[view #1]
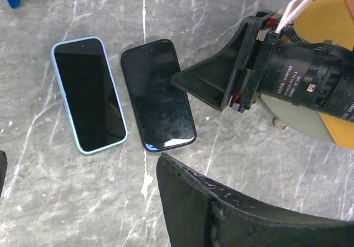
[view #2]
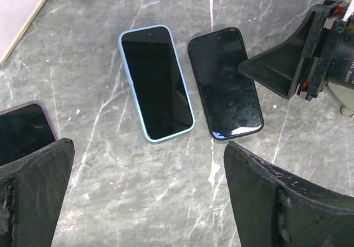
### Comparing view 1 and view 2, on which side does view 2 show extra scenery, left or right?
left

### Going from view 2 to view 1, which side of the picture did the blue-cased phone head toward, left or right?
left

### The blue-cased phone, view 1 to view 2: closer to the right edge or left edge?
right edge

